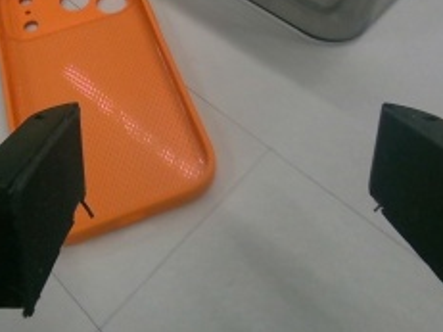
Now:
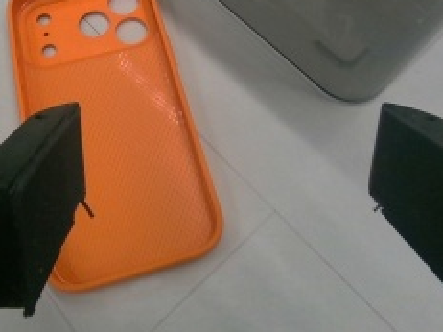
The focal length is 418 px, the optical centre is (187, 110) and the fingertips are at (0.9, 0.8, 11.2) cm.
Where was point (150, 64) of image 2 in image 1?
[132, 28]
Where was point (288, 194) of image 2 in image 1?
[282, 133]
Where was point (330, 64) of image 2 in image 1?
[312, 12]
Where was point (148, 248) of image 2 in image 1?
[140, 196]
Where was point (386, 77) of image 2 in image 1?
[368, 17]
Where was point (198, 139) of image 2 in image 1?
[187, 92]
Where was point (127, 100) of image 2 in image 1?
[111, 62]
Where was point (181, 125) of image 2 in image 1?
[169, 81]
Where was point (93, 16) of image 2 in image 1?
out of view
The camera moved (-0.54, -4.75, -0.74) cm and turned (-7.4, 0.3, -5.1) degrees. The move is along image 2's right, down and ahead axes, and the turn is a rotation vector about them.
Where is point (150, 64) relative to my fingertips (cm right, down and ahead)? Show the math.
Same point in image 1: (132, 28)
Lens distortion: small
Corrected for the turn = (132, 28) rotated by (7.4, -0.3, 5.1) degrees = (138, -35)
Disparity in y = -35 - 64 = -99 px
Pixels from centre = -35 - 110 = -145 px
Depth = (focal length * move down - pixels from centre * move ahead) / disparity = (418 * (-4.75) - (-145) * (-0.74)) / (-99) = (-1985.5 - 107.3) / (-99) = -2092.8 / (-99) = 21.1 cm
Right of the camera = (x - centre x) * depth / focal length = (150 - 187) * 21.1 / 418 = -1.9 cm
Down from the camera = (y - centre y) * depth / focal length = (64 - 110) * 21.1 / 418 = -2.3 cm
Offset = (right, down, depth) - fingertips = (-1.9, -2.3, 21.1) - (0.9, 0.8, 11.2) = (-2.8, -3.1, 9.9) cm
Between the fingers? no
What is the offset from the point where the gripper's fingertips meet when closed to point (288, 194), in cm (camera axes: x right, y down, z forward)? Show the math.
Same point in image 1: (282, 133)
Lens distortion: small
Corrected for the turn = (282, 133) rotated by (7.4, -0.3, 5.1) degrees = (280, 87)
Disparity in y = 87 - 194 = -107 px
Pixels from centre = 87 - 110 = -23 px
Depth = (focal length * move down - pixels from centre * move ahead) / disparity = (418 * (-4.75) - (-23) * (-0.74)) / (-107) = (-1985.5 - 17.02) / (-107) = -2002.52 / (-107) = 18.7 cm
Right of the camera = (x - centre x) * depth / focal length = (288 - 187) * 18.7 / 418 = 4.5 cm
Down from the camera = (y - centre y) * depth / focal length = (194 - 110) * 18.7 / 418 = 3.8 cm
Offset = (right, down, depth) - fingertips = (4.5, 3.8, 18.7) - (0.9, 0.8, 11.2) = (3.6, 3.0, 7.5) cm
Between the fingers? no
